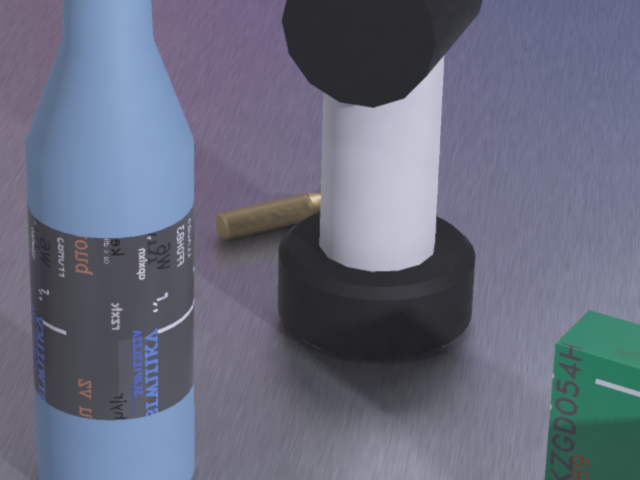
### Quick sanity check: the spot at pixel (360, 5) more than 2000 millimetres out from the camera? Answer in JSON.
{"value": false}

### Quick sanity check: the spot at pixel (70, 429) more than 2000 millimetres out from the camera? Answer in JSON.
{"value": false}

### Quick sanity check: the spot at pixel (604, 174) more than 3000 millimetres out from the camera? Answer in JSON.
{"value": false}

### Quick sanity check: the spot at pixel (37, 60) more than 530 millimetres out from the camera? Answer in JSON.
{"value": true}

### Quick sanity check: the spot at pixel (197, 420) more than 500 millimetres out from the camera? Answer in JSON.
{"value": true}

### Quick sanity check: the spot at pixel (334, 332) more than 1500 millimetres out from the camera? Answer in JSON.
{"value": false}

